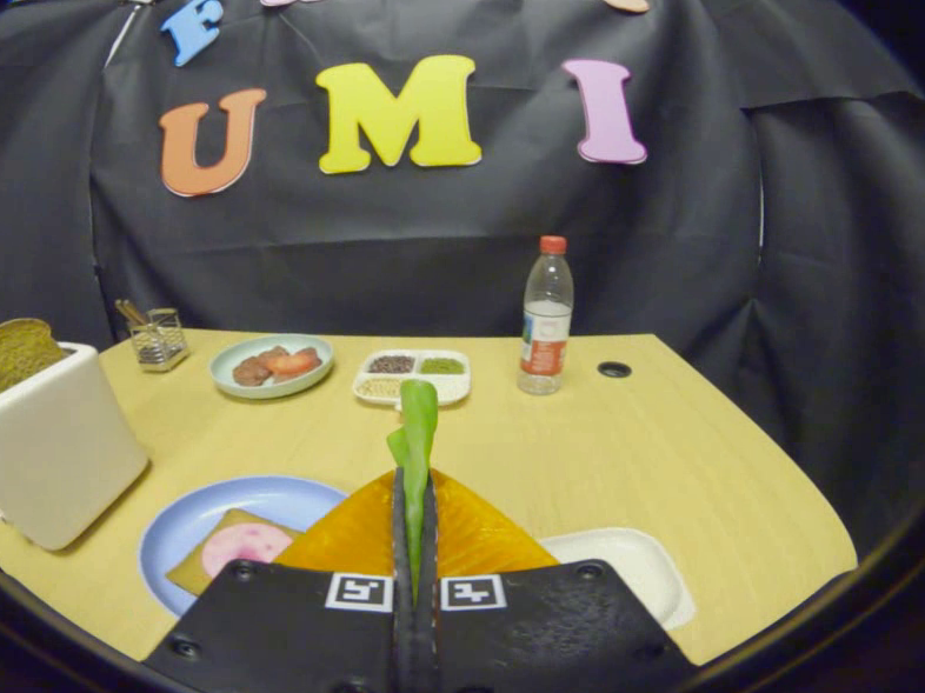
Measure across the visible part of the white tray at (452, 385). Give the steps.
Real size ≈ 17.2 cm
Edges: (354, 377), (470, 377)
Size in pixels = 470 - 354 = 116 px
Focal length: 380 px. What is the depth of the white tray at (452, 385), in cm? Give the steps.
Distance = focal length · real size / size in pixels = 380 · 17.2 / 116 = 56.3 cm
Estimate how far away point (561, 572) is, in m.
0.062
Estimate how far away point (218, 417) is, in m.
0.448
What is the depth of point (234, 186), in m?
0.780
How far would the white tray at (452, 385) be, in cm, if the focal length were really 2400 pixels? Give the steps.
Distance = focal length · real size / size in pixels = 2400 · 17.2 / 116 = 355.9 cm
